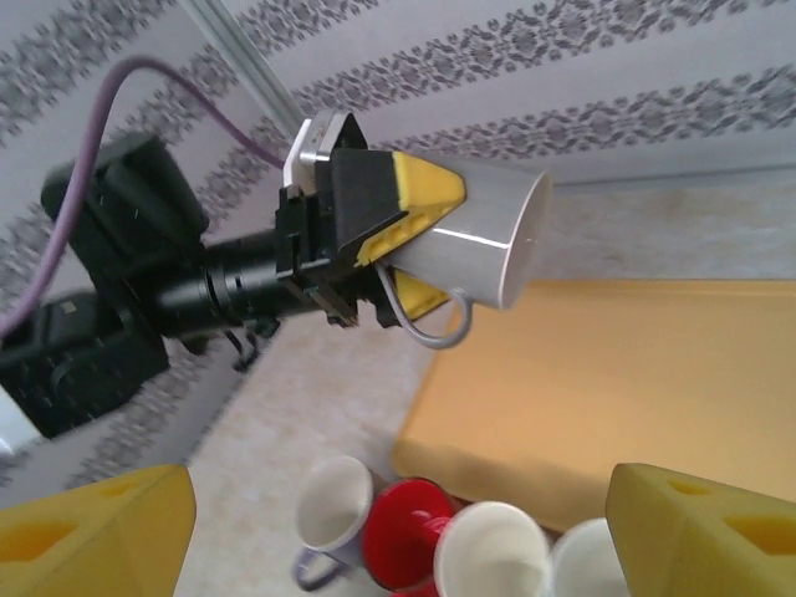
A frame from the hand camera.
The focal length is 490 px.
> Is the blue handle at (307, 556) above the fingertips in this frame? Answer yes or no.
No.
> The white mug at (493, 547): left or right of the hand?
Right.
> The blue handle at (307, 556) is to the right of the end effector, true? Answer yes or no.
No.
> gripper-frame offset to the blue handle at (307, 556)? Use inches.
Left 3.2 inches; down 12.8 inches; forward 9.0 inches.
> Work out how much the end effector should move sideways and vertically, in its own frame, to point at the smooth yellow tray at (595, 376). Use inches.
Right 7.7 inches; down 8.0 inches.
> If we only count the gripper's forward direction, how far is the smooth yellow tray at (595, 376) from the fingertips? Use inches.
13.2 inches.
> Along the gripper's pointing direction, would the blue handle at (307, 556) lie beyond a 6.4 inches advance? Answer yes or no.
Yes.
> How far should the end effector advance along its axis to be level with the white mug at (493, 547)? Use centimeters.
19.0 centimeters.
